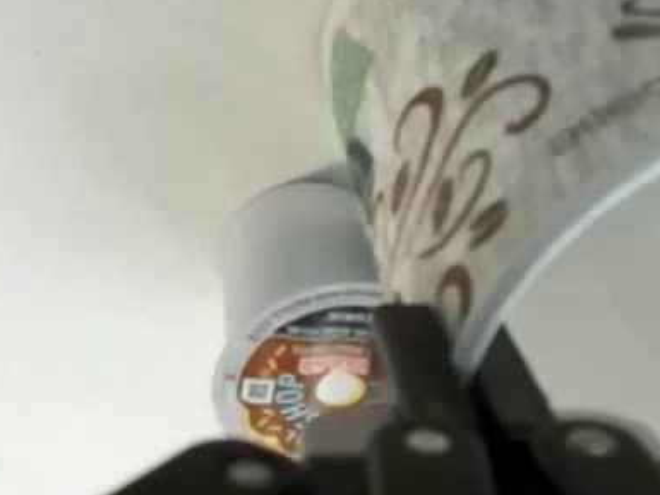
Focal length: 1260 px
In camera coordinates, point (x=16, y=131) has a depth of 25.3 cm.
In camera coordinates, point (x=419, y=250) has a depth of 16.8 cm.
In camera coordinates, point (x=429, y=221) has a depth of 16.6 cm.
In camera coordinates, point (x=115, y=155) has a depth of 26.1 cm.
In camera coordinates, point (x=402, y=333) has a depth of 15.8 cm.
In camera coordinates, point (x=290, y=7) has a depth of 24.8 cm.
